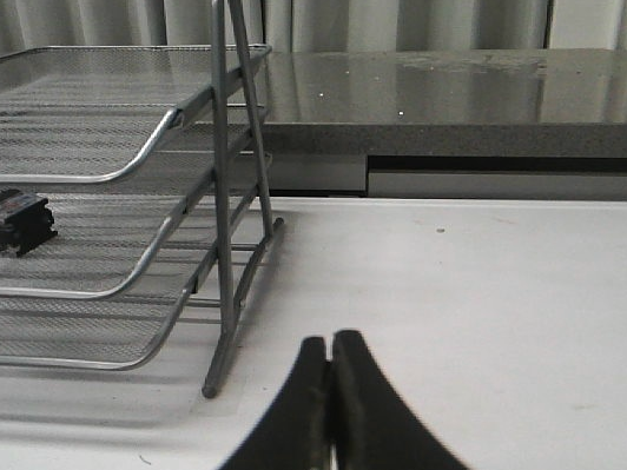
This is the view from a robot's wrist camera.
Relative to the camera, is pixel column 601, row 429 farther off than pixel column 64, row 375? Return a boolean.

false

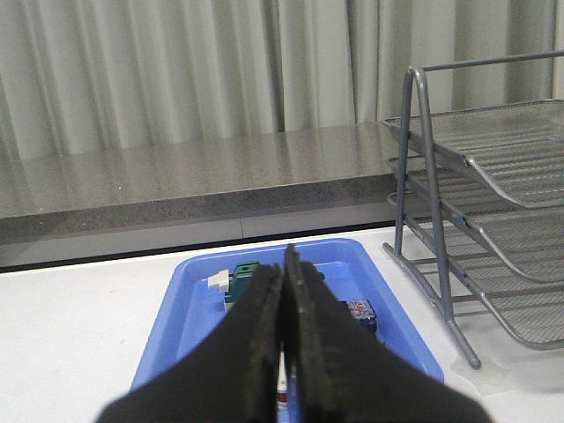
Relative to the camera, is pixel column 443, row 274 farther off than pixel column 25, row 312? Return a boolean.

false

